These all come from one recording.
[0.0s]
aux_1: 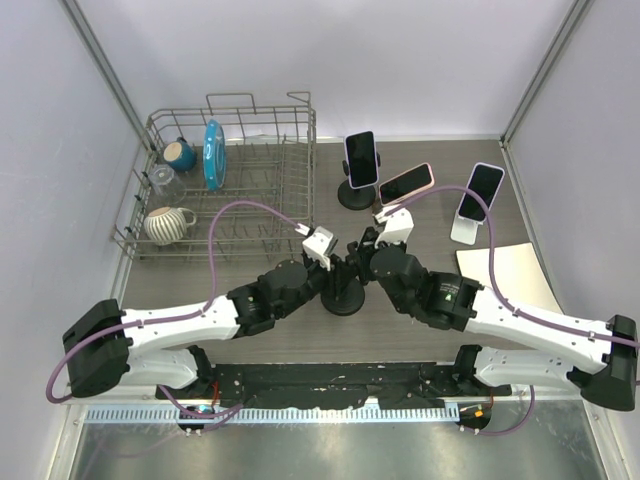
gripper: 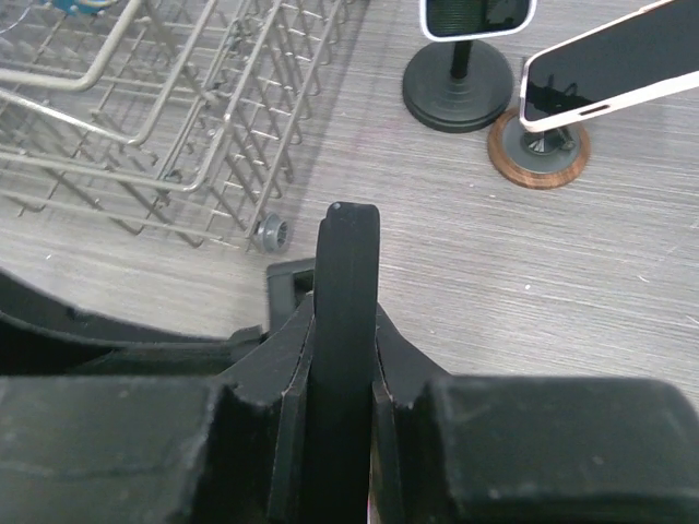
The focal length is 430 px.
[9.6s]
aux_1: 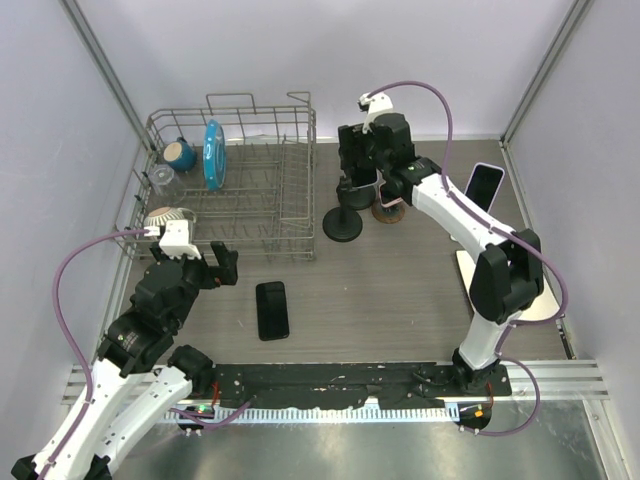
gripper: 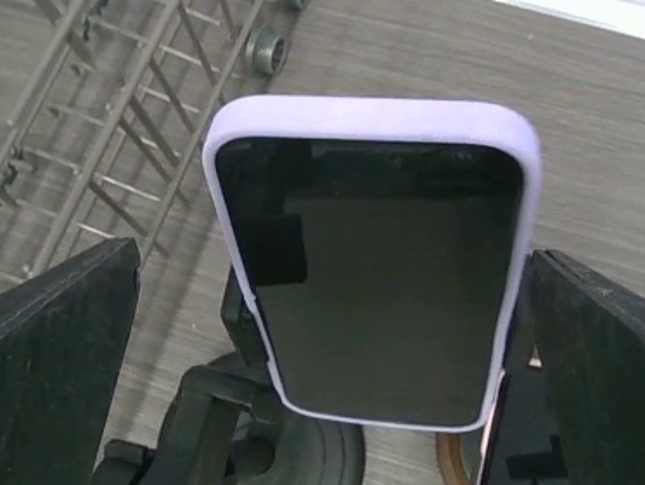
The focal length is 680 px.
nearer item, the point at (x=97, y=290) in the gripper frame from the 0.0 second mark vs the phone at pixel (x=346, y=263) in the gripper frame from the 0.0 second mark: The phone at pixel (x=346, y=263) in the gripper frame from the 0.0 second mark
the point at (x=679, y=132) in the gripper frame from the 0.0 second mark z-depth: 39.8 cm
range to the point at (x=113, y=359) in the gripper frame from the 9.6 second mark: 13.8 cm
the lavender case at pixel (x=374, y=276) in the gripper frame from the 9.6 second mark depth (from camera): 17.7 cm
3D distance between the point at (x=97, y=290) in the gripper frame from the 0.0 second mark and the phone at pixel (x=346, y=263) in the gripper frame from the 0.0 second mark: 39.6 cm
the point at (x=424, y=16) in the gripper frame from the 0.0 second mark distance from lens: 29.3 cm
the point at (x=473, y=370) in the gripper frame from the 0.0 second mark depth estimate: 34.6 cm
